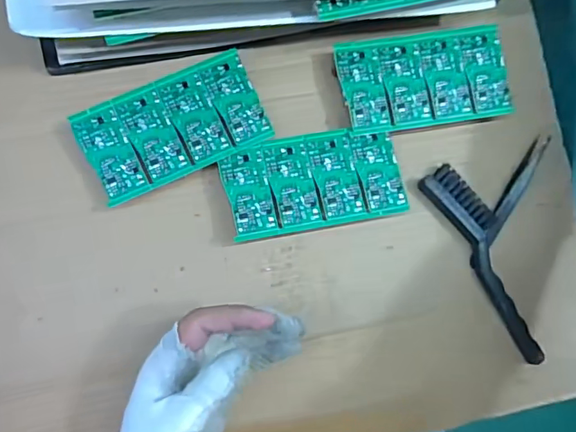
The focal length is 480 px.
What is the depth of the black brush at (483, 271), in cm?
38.5
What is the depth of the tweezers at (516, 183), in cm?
38.6
